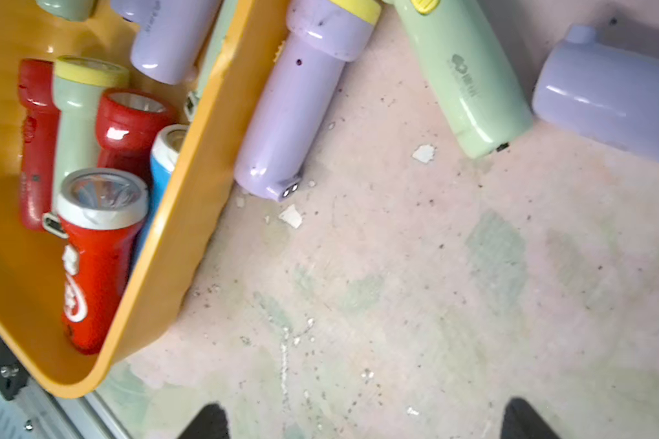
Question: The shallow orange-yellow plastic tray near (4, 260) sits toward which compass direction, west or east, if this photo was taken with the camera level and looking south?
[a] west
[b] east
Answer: [b]

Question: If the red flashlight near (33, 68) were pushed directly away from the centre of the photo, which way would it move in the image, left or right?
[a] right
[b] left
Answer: [b]

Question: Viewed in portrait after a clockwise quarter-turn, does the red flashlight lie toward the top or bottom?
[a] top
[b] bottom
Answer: [a]

